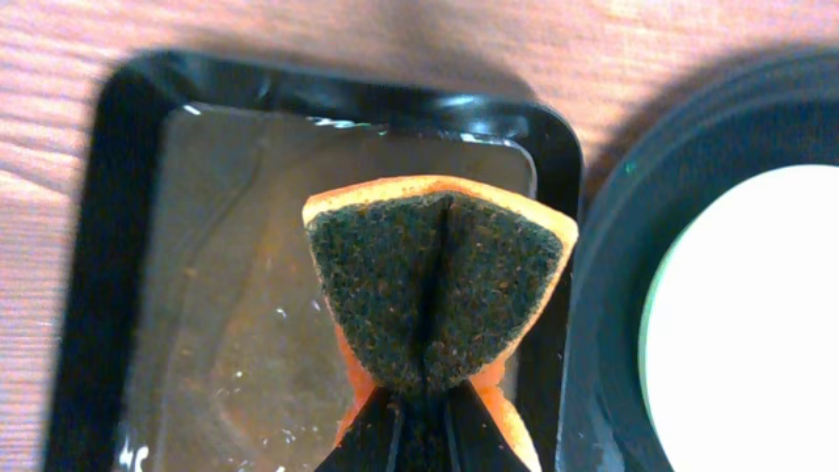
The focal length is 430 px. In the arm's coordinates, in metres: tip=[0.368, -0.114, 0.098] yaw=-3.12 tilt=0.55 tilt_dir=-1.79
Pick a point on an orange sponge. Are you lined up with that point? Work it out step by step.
Orange sponge: at (439, 283)
Going straight down, the gripper lands at: (419, 387)
Offset right in the picture ≈ 0.002 m
Offset up in the picture ≈ 0.023 m
Picture right, in the arm's axes = (cos(yaw), sin(yaw)) = (cos(-3.12), sin(-3.12)) = (-1.000, -0.022)
Picture up, in the arm's axes = (-sin(yaw), cos(yaw)) = (0.022, -1.000)
Move = offset right × picture right + offset up × picture up = 0.002 × (-1.000, -0.022) + 0.023 × (0.022, -1.000) = (-0.001, -0.023) m
Target = tip + move = (0.368, -0.114) + (-0.001, -0.023) = (0.367, -0.137) m
Length of the move = √((-0.001)² + (-0.023)²) = 0.023 m
Lined up (within 0.02 m)? 0.023 ≥ 0.02, so no
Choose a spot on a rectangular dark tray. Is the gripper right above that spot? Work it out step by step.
Rectangular dark tray: at (118, 262)
Going straight down, the gripper lands at: (419, 387)
Offset right in the picture ≈ -0.109 m
Offset up in the picture ≈ 0.027 m
Picture right, in the arm's axes = (cos(yaw), sin(yaw)) = (cos(-3.12), sin(-3.12)) = (-1.000, -0.022)
Picture up, in the arm's axes = (-sin(yaw), cos(yaw)) = (0.022, -1.000)
Move = offset right × picture right + offset up × picture up = -0.109 × (-1.000, -0.022) + 0.027 × (0.022, -1.000) = (0.110, -0.025) m
Target = tip + move = (0.368, -0.114) + (0.110, -0.025) = (0.478, -0.139) m
Length of the move = √(0.110² + (-0.025)²) = 0.113 m
Lined up (within 0.02 m)? 0.113 ≥ 0.02, so no
